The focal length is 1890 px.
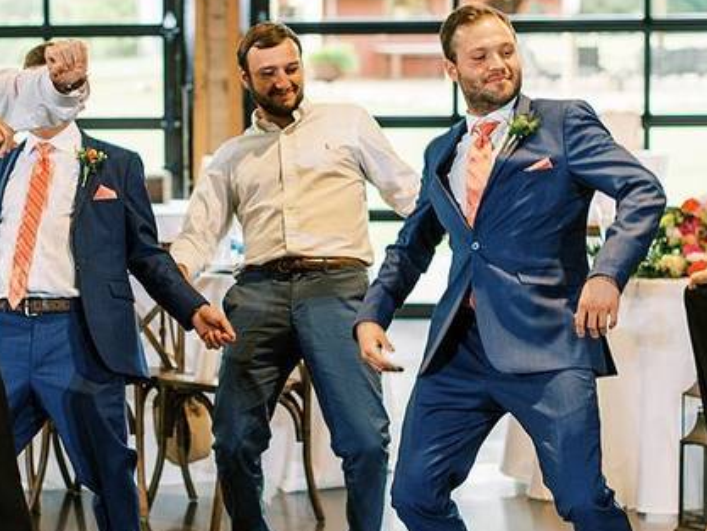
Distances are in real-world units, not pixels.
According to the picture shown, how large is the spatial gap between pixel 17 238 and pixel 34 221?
0.22 ft

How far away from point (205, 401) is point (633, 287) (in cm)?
152

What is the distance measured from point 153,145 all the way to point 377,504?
746cm

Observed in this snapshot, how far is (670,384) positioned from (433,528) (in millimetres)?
2059

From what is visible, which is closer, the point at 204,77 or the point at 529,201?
the point at 529,201

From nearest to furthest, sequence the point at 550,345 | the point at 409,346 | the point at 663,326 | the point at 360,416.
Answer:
the point at 550,345 < the point at 360,416 < the point at 663,326 < the point at 409,346

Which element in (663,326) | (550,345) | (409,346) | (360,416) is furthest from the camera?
(409,346)

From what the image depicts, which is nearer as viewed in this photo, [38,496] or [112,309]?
[112,309]

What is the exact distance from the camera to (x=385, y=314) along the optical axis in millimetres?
4741

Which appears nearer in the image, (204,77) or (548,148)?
(548,148)

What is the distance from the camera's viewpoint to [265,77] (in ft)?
18.5

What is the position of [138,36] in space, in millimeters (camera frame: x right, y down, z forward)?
(-1436, -1526, 12595)

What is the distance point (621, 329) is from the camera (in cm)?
665

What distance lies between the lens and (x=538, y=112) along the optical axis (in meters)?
4.61

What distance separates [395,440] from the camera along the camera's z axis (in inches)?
327

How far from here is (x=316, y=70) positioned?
12728 millimetres

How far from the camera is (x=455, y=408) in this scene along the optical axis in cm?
468

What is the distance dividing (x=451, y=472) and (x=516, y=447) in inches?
97.4

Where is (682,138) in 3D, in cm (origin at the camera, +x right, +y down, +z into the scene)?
(216, -83, 1246)

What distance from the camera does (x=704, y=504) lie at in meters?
6.41

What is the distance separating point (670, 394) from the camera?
6.59 meters

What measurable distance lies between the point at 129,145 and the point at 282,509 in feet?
20.3

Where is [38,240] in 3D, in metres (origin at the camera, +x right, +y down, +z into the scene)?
(-0.86, -0.07, 5.17)
